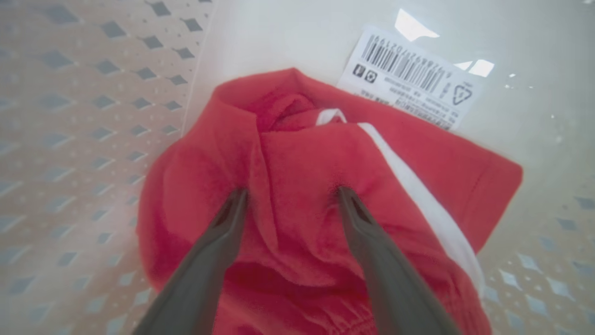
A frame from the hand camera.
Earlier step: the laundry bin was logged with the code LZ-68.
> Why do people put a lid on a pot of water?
so it boils faster
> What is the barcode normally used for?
scanning to identify a product
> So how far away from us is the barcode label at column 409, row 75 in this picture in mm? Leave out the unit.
141
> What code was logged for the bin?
LZ-68
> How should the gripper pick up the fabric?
pinch a raised fold and lift gently
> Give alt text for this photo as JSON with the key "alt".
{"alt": "Two gripper fingers over crumpled red fabric with a white stripe in a pale plastic basket"}
